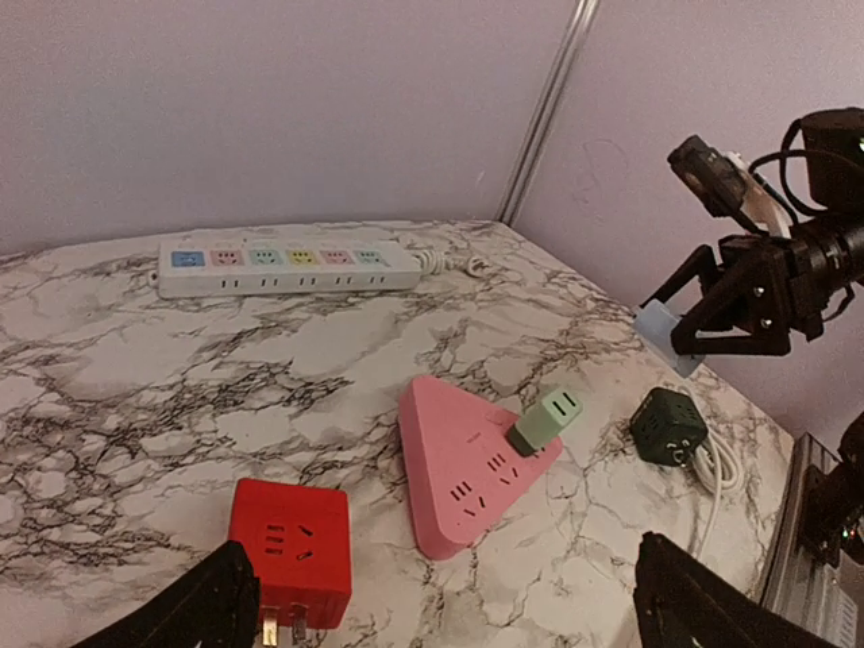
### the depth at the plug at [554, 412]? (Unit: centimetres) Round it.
30 centimetres

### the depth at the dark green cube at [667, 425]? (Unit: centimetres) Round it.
39 centimetres

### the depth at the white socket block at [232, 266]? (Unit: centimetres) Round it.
42 centimetres

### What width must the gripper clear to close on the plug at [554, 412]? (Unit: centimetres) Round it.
3 centimetres

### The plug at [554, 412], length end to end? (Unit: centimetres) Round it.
6 centimetres

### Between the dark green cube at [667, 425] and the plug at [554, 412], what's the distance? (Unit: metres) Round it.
0.17 metres

